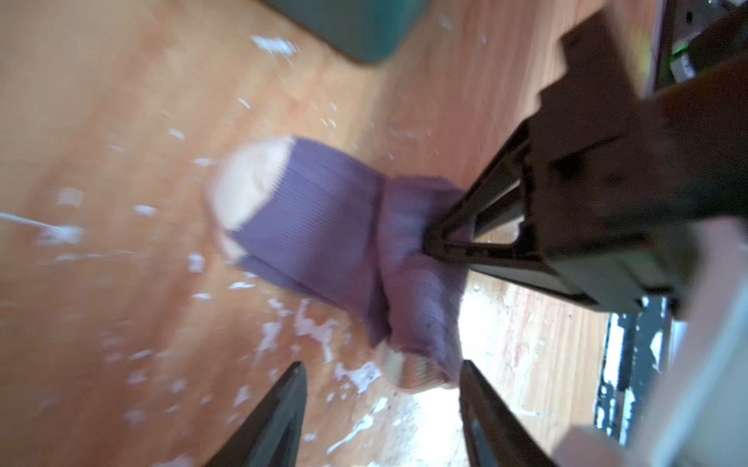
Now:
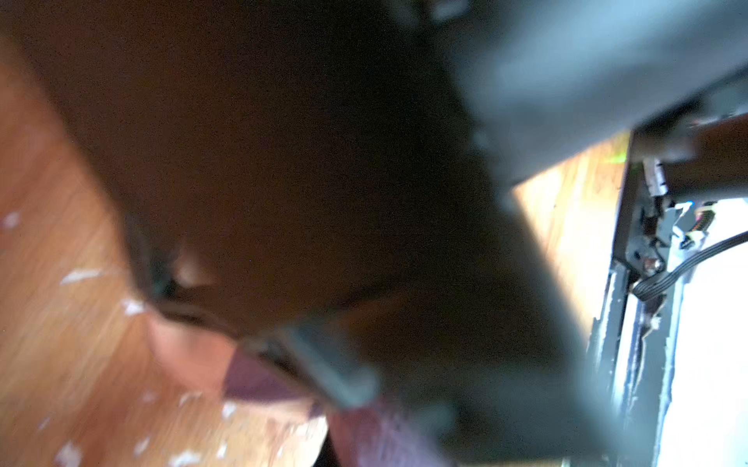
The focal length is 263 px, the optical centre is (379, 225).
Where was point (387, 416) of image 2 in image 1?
moved
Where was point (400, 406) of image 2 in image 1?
moved
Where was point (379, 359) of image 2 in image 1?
moved
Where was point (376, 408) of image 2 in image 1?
moved
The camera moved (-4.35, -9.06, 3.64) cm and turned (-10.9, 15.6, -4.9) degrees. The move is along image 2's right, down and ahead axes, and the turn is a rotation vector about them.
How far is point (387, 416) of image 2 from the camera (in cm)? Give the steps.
Same point in image 1: it moved, so can't triangulate
Depth ≈ 5.4 cm
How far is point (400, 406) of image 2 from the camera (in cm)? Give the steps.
Same point in image 1: it moved, so can't triangulate
Depth ≈ 5.3 cm
